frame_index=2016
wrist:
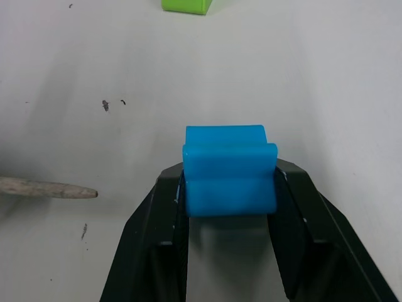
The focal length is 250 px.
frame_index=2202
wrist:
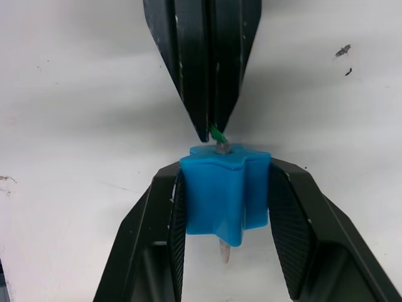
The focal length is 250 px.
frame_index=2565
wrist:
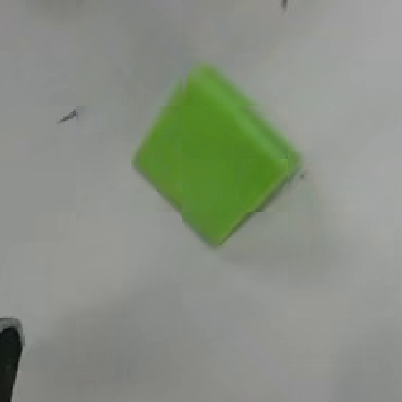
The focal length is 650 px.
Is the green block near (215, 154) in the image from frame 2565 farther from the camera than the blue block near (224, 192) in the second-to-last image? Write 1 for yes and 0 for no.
1
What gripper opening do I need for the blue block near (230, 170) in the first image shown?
29 mm
